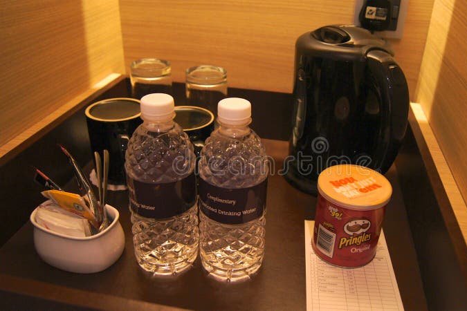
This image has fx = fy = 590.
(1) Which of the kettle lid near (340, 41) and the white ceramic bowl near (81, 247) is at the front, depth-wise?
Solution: white ceramic bowl
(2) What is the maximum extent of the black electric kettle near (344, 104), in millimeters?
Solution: 202
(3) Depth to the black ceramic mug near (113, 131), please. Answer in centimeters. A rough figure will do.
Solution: 68
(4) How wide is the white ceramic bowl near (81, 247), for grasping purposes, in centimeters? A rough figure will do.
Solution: 9
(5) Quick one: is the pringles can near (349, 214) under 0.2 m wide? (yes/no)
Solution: yes
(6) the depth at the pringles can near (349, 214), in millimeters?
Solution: 604
